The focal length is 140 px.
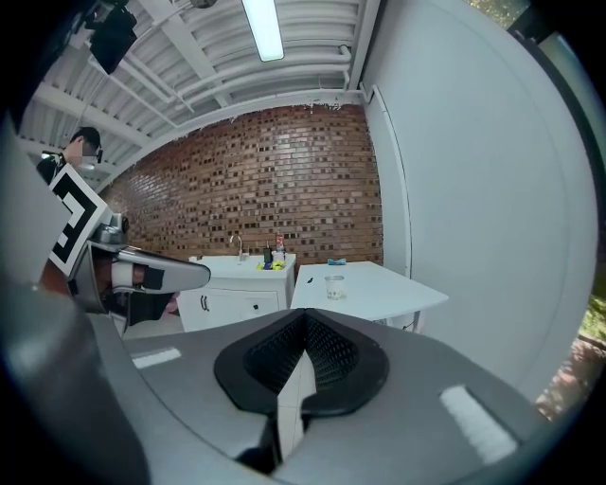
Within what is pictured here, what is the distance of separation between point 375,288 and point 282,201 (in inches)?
41.14

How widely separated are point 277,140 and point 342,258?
4.360ft

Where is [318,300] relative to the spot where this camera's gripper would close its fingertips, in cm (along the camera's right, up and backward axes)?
(6.1, -18.8, -41.1)

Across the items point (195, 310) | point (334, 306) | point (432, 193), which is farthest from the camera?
point (195, 310)

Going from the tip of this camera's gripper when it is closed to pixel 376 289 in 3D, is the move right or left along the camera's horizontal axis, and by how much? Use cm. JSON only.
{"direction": "right", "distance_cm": 32.9}

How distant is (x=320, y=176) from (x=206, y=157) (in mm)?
1316

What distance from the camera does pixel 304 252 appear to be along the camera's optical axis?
1.297m

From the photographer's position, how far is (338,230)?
1273 mm

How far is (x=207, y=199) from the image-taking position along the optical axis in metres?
1.331

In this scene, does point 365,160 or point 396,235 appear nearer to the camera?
point 396,235

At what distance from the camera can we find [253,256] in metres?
1.309

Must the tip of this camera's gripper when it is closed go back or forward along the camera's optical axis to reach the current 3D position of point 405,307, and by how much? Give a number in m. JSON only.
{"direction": "forward", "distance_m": 0.286}

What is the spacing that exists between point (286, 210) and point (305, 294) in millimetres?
875

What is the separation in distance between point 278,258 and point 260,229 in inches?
14.44

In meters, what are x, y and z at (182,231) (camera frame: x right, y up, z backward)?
(-1.418, 0.072, -1.359)

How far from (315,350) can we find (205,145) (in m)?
2.076

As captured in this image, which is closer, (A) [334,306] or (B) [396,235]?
(A) [334,306]

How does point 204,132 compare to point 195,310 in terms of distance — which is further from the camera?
point 204,132

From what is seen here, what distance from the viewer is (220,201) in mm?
1324

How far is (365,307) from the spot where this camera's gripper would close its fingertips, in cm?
43.7

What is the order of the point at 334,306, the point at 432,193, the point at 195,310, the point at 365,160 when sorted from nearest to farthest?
the point at 334,306, the point at 432,193, the point at 195,310, the point at 365,160

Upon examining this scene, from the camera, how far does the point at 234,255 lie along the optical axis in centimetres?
133.4

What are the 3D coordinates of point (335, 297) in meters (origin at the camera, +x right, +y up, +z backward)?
(0.113, -0.218, -0.489)

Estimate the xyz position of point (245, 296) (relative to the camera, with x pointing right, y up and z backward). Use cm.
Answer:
(-38.5, -38.8, -85.7)

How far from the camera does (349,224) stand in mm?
1265

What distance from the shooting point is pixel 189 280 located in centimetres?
12.7

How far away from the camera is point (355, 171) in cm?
124.8
